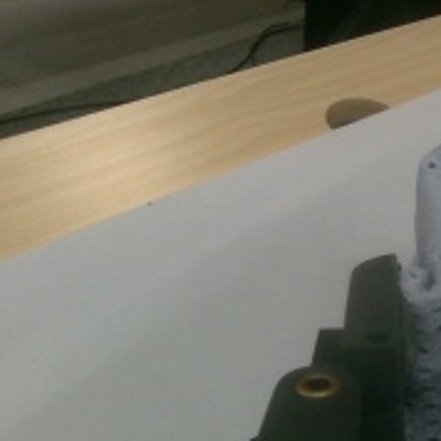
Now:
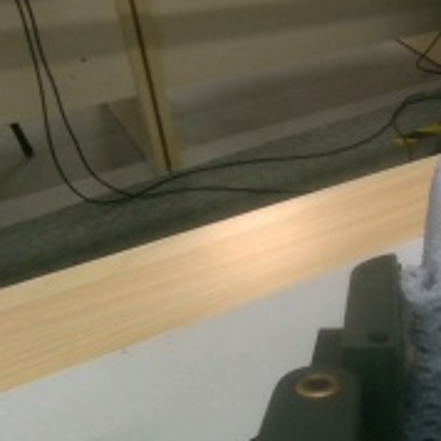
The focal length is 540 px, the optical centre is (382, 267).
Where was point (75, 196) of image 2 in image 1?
out of view
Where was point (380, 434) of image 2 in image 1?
on the gripper
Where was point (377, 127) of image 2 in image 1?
[233, 63]
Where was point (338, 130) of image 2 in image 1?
[186, 66]
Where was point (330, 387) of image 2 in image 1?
on the gripper
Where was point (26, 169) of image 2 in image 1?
out of view
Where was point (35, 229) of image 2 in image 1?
out of view
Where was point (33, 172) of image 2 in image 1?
out of view
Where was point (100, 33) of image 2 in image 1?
out of view
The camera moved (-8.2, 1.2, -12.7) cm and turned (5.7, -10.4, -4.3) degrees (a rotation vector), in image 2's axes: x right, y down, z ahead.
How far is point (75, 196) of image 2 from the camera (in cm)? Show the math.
Match in image 1: out of view, so can't triangulate
Estimated depth ~ 135.3 cm
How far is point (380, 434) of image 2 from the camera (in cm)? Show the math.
Match in image 1: it moves with the camera, so can't triangulate
Estimated depth ~ 7.9 cm
